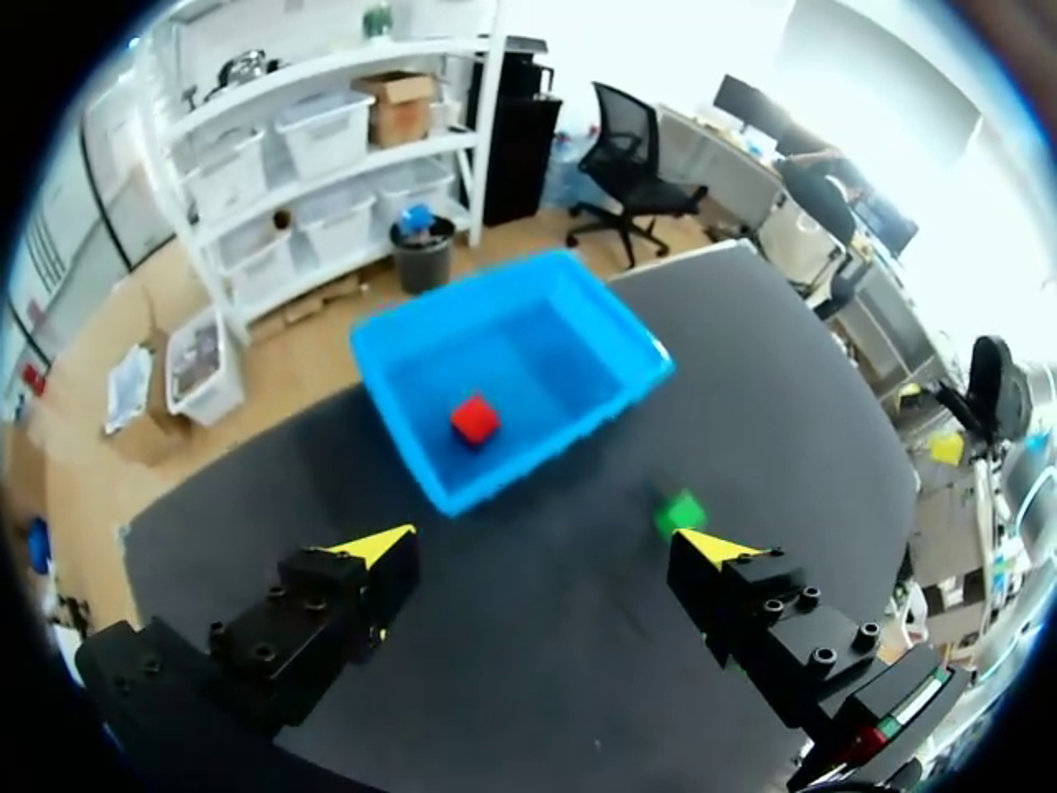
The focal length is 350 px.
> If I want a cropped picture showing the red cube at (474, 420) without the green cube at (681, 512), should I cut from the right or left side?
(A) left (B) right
B
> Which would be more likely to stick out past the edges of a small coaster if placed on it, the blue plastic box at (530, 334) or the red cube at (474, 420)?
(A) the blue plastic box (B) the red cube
A
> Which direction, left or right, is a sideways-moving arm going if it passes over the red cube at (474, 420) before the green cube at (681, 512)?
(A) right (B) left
A
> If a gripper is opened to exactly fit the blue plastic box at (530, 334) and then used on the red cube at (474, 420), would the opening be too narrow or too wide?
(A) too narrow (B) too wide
B
